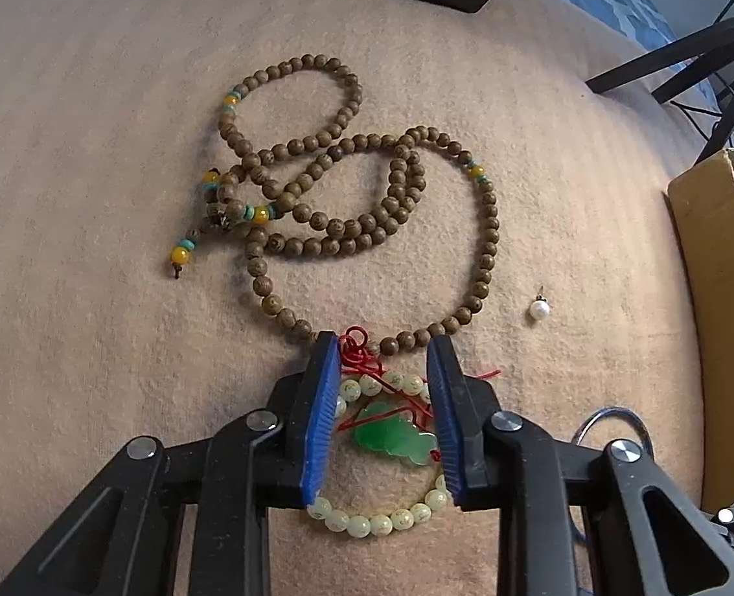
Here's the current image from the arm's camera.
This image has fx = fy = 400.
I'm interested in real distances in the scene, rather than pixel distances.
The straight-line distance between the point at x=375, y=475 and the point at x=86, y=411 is 9.8 cm.
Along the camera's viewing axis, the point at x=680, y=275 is 20.6 cm out.
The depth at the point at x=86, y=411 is 10.2 cm.
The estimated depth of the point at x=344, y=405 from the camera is 12.7 cm.
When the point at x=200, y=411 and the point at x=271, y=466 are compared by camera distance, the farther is the point at x=200, y=411.
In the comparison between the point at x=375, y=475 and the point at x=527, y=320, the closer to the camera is the point at x=375, y=475.
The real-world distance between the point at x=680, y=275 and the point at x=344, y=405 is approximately 23.4 cm.
